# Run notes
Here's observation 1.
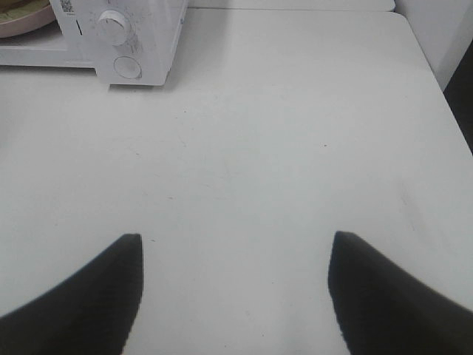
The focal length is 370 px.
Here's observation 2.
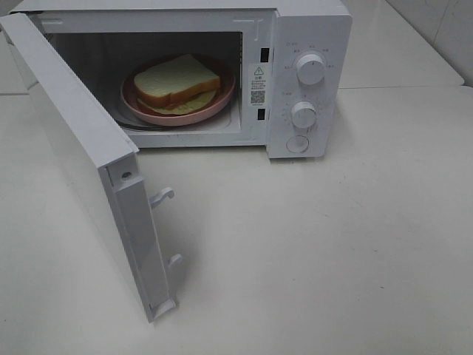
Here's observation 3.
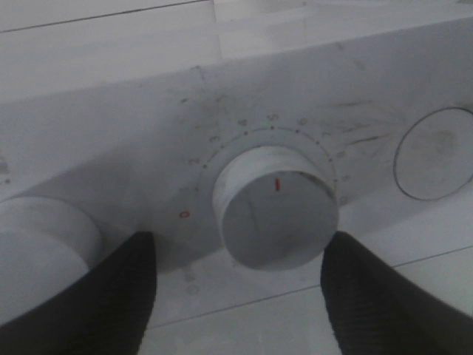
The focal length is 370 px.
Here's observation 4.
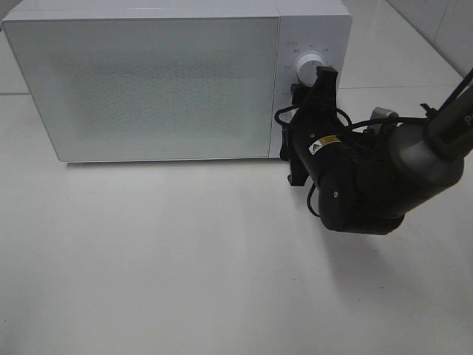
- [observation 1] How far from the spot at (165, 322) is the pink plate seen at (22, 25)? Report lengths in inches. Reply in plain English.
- As the crow flies, the pink plate seen at (22, 25) to the spot at (165, 322) is 17.5 inches.
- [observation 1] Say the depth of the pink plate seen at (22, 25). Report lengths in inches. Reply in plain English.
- Along the camera's viewing axis, the pink plate seen at (22, 25) is 20.3 inches out.
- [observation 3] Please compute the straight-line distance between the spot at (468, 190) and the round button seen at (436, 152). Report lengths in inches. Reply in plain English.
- As the crow flies, the spot at (468, 190) to the round button seen at (436, 152) is 1.0 inches.
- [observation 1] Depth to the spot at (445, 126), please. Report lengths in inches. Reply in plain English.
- The spot at (445, 126) sits 19.5 inches from the camera.
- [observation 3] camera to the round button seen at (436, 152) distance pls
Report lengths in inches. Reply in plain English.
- The camera sees the round button seen at (436, 152) at a depth of 5.1 inches.
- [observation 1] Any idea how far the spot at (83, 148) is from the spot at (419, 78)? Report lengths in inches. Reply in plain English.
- The actual distance between the spot at (83, 148) and the spot at (419, 78) is close to 19.3 inches.
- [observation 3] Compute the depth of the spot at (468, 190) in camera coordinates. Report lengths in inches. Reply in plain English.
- The spot at (468, 190) is at a depth of 5.5 inches.
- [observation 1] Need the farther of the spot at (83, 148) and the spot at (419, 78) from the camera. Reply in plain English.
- Measured from the camera, the farther of the spot at (83, 148) and the spot at (419, 78) is the spot at (419, 78).
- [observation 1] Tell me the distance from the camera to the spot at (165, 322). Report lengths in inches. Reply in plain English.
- The depth of the spot at (165, 322) is 13.2 inches.
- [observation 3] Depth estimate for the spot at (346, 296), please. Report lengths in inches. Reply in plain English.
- The z-distance from the camera to the spot at (346, 296) is 3.9 inches.
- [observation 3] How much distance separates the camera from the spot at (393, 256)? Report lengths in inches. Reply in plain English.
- The camera sees the spot at (393, 256) at a depth of 5.8 inches.
